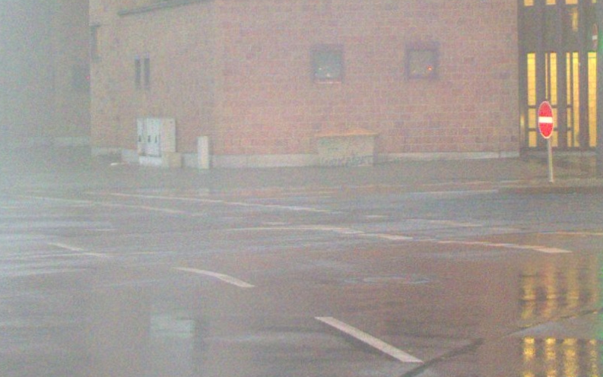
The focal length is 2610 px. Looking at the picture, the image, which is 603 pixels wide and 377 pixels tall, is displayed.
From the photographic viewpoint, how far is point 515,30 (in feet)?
218

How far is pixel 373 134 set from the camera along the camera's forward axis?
65264 mm

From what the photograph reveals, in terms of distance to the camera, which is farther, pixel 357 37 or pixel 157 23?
pixel 157 23

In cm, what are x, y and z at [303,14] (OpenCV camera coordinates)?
(7, -441, 6669)

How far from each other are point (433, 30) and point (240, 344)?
31.8 feet

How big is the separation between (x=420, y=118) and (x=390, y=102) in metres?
0.88

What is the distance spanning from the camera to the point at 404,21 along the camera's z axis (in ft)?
218

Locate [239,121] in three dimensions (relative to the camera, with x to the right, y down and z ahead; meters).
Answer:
(-1.59, -1.71, 66.92)

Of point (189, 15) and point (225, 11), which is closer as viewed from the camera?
point (225, 11)

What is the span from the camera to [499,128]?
66.6m

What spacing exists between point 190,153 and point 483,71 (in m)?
8.75

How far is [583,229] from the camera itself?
30.8 m

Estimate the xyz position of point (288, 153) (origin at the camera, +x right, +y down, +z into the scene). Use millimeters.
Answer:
(-330, -900, 66819)

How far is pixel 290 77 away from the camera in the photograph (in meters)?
66.7

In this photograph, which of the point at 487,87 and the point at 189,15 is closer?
the point at 487,87

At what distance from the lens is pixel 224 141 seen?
67139 millimetres

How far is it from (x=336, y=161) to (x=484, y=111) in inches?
157

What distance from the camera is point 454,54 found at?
67873 millimetres

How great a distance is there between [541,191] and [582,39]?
25157mm

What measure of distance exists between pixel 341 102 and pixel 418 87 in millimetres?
2014

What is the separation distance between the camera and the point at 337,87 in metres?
66.7
